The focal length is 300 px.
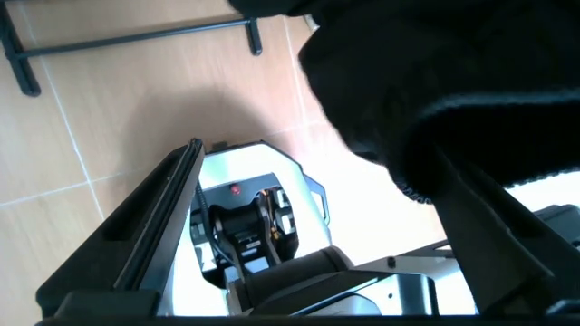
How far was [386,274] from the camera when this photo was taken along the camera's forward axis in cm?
34.6

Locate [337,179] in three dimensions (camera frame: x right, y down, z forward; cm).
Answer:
(23.5, 8.7, 137.5)

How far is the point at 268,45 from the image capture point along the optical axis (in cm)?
120.5

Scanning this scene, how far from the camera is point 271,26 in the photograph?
119.8 centimetres

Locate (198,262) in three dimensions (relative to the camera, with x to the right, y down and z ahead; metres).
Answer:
(-0.290, 0.337, 0.988)

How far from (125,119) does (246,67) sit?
0.49 meters

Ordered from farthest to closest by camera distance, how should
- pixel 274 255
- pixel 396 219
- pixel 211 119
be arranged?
pixel 396 219 > pixel 211 119 > pixel 274 255

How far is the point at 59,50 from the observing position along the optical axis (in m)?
0.99

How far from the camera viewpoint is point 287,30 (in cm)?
122.2

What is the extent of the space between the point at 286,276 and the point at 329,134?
98.5 cm

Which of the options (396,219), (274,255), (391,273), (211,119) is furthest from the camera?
(396,219)

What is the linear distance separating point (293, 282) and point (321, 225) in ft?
2.21

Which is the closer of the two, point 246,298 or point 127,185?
point 246,298

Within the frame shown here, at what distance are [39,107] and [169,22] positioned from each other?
0.53m

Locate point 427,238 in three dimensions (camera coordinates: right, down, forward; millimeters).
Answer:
(758, 420, 1594)

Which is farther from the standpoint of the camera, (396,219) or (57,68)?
(396,219)

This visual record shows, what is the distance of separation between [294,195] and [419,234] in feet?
3.01

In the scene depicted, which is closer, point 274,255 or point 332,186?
point 274,255

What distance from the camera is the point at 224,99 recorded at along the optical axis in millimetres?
1179

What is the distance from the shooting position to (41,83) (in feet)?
3.26

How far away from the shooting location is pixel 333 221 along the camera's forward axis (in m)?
1.39

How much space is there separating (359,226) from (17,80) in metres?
1.43

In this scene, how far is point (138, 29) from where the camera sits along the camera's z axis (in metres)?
1.06
